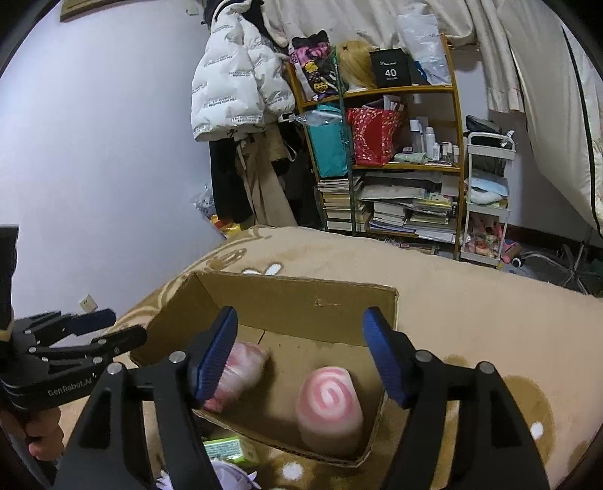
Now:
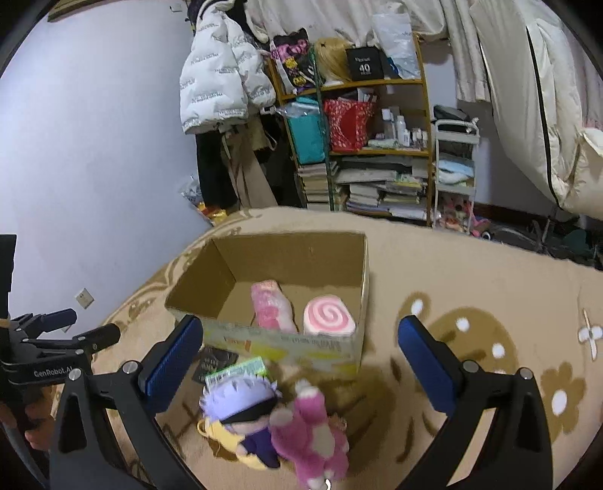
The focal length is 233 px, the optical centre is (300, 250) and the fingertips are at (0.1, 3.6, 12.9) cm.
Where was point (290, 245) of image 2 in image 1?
[291, 292]
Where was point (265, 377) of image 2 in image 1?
[241, 466]
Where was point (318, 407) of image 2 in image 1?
out of view
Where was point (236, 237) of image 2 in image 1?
[224, 273]
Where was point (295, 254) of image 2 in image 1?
[298, 303]
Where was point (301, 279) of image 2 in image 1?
[305, 332]
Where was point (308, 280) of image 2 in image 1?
[314, 334]
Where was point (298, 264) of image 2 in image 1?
[301, 315]
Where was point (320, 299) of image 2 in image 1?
[321, 371]
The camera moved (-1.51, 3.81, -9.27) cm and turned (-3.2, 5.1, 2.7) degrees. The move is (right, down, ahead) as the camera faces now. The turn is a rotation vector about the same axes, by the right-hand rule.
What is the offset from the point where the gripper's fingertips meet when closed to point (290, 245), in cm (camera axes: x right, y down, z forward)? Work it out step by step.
Same point in image 1: (291, 292)
Lens distortion: small
Without the rotation = (291, 292) rotated by (3.2, -5.1, -2.7) degrees = (272, 280)
Parallax in y = 280 - 245 = 35 px
Pixels from centre = 280 - 250 = 30 px
Depth = (focal length * move down - pixels from centre * move ahead) / parallax = (233 * 3.81 - 30 * (-9.27)) / 35 = (887.73 - (-278.1)) / 35 = 1165.83 / 35 = 33.3 cm
Right of the camera = (x - centre x) * depth / focal length = (290 - 300) * 33.3 / 233 = -1.4 cm
Down from the camera = (y - centre y) * depth / focal length = (245 - 250) * 33.3 / 233 = -0.7 cm
Offset = (right, down, depth) - fingertips = (-1.4, -0.7, 33.3) - (0.1, 3.6, 12.9) = (-1.5, -4.3, 20.4) cm
Between the fingers? no
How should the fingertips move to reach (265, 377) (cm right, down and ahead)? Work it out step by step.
Same point in image 1: (241, 466)
Lens distortion: too large to triangulate
Estimated depth: about 22.2 cm
Right of the camera: about -3.8 cm
Down from the camera: about 13.7 cm
Offset = (right, down, depth) - fingertips = (-3.8, 13.7, 22.2) - (0.1, 3.6, 12.9) = (-3.9, 10.1, 9.3) cm
Between the fingers? no
